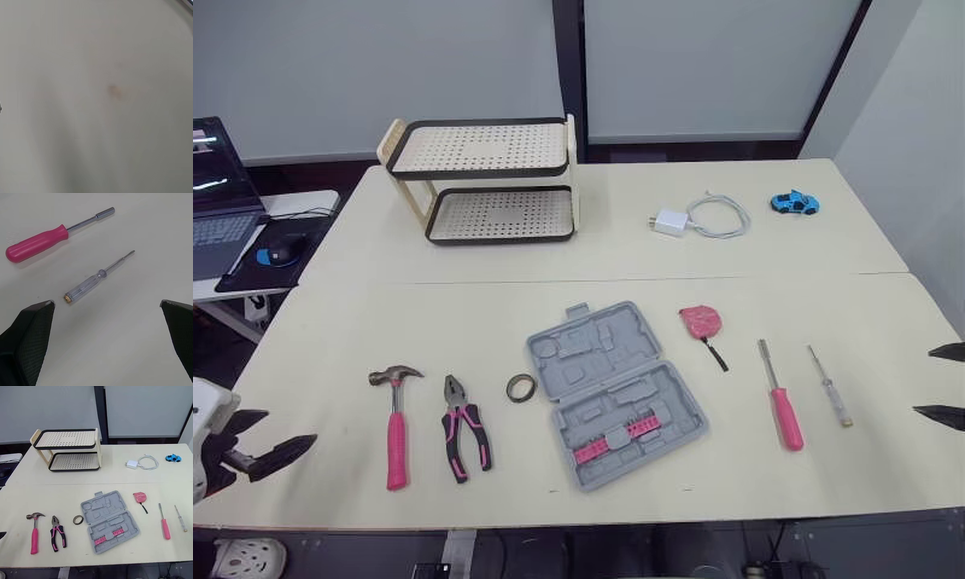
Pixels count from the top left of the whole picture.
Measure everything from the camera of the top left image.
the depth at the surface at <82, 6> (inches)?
I'd say 7.5 inches.
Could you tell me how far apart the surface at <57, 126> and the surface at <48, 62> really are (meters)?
About 0.041 meters.
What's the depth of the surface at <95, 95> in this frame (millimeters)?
Looks like 180 millimeters.
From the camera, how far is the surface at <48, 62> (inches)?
It's roughly 7.3 inches from the lens.
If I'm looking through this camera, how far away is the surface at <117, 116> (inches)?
It's roughly 7.0 inches from the lens.
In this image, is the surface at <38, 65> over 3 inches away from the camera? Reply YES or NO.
YES
